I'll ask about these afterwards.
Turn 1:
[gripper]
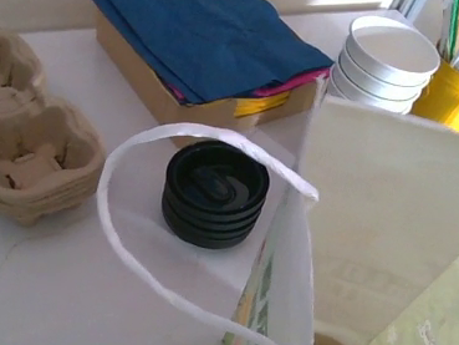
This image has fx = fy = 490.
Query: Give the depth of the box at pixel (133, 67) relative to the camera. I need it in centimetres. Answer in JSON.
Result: {"estimate_cm": 54.6}
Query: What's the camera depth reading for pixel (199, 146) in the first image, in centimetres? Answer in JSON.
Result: {"estimate_cm": 44.9}
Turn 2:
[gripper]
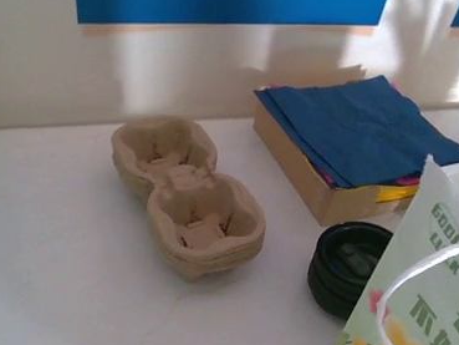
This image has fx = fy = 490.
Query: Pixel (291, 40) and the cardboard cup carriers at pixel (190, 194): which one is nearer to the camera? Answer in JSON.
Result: {"estimate": "cardboard cup carriers at pixel (190, 194)"}
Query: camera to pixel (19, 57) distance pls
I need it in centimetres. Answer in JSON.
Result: {"estimate_cm": 61.4}
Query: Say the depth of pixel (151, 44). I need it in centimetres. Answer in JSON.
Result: {"estimate_cm": 64.9}
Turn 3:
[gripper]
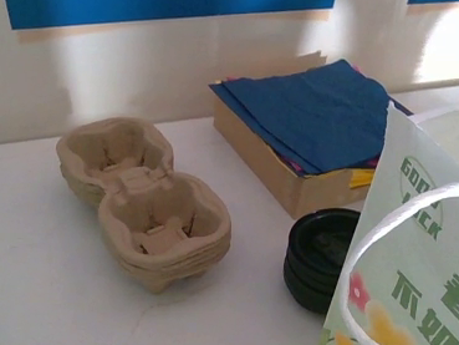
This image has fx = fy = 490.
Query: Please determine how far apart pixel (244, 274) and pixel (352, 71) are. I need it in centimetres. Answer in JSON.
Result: {"estimate_cm": 34.8}
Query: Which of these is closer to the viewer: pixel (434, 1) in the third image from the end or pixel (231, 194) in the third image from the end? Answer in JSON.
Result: {"estimate": "pixel (231, 194) in the third image from the end"}
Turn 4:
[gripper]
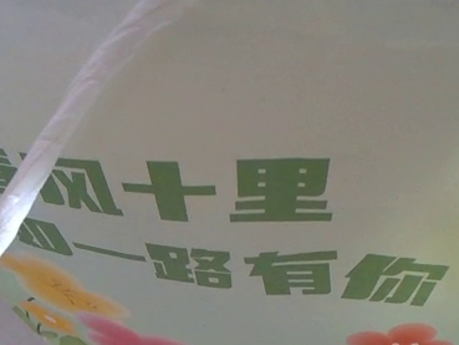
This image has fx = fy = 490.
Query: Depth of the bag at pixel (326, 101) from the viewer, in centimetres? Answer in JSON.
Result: {"estimate_cm": 7.4}
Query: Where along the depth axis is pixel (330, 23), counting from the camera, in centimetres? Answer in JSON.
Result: {"estimate_cm": 6.5}
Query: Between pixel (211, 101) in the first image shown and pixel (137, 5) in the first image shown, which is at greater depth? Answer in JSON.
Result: {"estimate": "pixel (137, 5) in the first image shown"}
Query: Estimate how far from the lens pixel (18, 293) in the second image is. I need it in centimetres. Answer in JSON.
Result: {"estimate_cm": 45.2}
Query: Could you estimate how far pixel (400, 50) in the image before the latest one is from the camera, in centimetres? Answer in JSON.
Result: {"estimate_cm": 78.4}
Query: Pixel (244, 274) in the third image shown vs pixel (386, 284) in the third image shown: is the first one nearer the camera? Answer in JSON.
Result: {"estimate": false}
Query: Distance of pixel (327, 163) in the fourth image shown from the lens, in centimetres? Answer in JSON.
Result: {"estimate_cm": 8.4}
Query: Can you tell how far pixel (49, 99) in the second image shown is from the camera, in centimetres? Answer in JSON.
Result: {"estimate_cm": 66.0}
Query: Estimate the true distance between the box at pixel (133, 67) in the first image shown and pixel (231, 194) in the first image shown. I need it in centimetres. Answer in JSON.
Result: {"estimate_cm": 20.3}
